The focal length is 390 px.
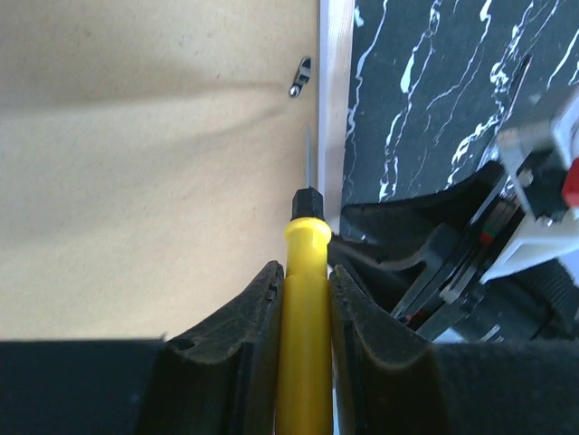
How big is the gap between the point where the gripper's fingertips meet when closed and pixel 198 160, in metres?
0.097

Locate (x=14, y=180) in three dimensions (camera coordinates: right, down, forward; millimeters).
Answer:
(-118, -16, 173)

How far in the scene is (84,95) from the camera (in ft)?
0.544

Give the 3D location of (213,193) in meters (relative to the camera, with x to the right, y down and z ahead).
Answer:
(-0.044, -0.014, 0.231)

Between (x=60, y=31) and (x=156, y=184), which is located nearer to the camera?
(x=60, y=31)

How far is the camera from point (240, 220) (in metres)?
0.255

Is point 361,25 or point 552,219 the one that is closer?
point 552,219

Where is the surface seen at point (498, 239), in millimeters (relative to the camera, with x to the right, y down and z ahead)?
(98, 10, 177)

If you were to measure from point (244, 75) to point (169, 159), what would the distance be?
56 mm

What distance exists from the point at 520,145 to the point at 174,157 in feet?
0.517

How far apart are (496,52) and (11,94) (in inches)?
12.28

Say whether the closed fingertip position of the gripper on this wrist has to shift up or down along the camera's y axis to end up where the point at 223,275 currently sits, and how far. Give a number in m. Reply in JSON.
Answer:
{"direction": "down", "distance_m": 0.022}

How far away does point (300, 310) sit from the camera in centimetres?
11.0

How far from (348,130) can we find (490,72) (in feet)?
0.453

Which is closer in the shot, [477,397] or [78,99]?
[477,397]

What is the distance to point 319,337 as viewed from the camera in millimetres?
104

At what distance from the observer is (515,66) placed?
0.317 m

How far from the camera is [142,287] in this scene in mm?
249

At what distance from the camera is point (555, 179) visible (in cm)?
13.2

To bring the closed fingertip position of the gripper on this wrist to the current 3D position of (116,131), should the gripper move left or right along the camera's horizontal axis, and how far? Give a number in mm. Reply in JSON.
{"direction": "left", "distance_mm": 84}

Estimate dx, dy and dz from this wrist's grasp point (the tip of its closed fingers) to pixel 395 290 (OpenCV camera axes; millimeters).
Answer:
(55, 22, 71)

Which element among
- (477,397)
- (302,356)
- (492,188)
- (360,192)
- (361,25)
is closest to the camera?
(477,397)

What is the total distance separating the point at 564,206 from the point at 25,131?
0.688ft

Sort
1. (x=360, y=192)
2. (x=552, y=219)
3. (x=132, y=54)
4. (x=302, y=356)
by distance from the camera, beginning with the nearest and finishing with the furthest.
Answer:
(x=302, y=356), (x=552, y=219), (x=132, y=54), (x=360, y=192)

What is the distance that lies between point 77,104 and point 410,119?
22.1 cm

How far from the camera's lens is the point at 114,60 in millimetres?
163

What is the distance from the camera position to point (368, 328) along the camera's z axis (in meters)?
0.083
